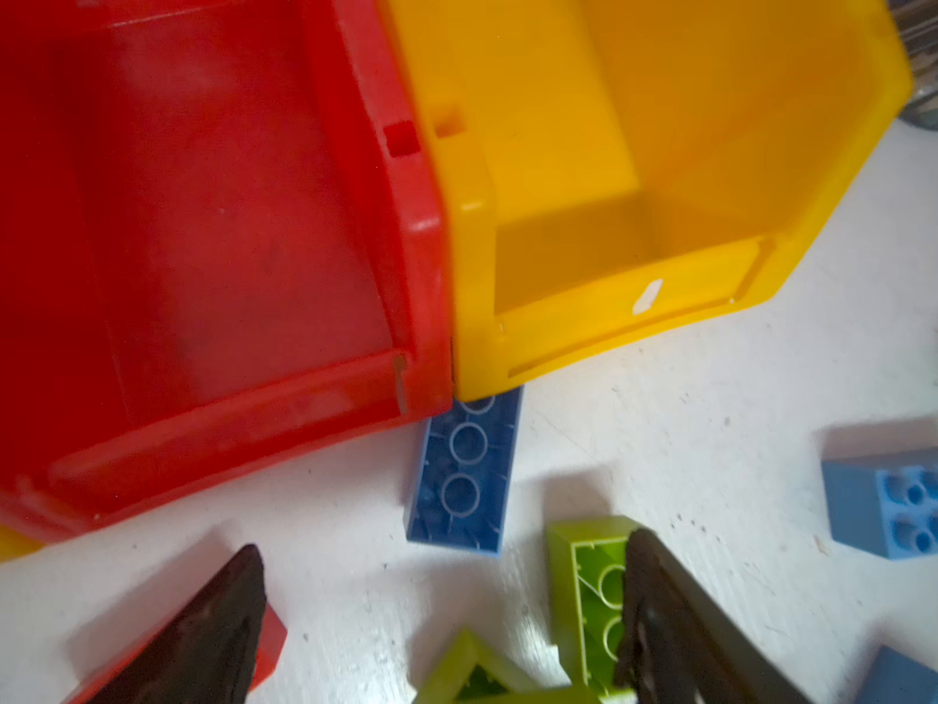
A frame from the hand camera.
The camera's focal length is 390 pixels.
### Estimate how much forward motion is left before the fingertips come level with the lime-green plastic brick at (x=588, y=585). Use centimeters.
Along where the gripper points, the separation between its tips and the lime-green plastic brick at (x=588, y=585) is 2.6 cm.

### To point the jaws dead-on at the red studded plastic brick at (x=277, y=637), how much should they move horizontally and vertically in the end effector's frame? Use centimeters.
The alignment correction needed for the red studded plastic brick at (x=277, y=637) in the tool frame is 4.6 cm to the left and 5.7 cm down.

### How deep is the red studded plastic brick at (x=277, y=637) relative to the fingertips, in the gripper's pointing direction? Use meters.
The gripper's remaining advance to be level with the red studded plastic brick at (x=277, y=637) is 0.019 m.

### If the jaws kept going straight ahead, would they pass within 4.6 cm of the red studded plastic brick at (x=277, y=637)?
No

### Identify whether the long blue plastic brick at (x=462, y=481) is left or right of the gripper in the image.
The side of the gripper that the long blue plastic brick at (x=462, y=481) is on is the right.

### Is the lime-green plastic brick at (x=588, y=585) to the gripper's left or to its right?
Compared with the jaws, the lime-green plastic brick at (x=588, y=585) is off to the right.

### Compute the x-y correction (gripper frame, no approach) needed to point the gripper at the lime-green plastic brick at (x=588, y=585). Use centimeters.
The alignment correction needed for the lime-green plastic brick at (x=588, y=585) in the gripper's own frame is 6.2 cm to the right and 4.3 cm down.

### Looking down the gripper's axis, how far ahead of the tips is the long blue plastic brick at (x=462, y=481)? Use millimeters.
Projected onto the approach axis, the distance from the fingertips to the long blue plastic brick at (x=462, y=481) comes to 40 mm.

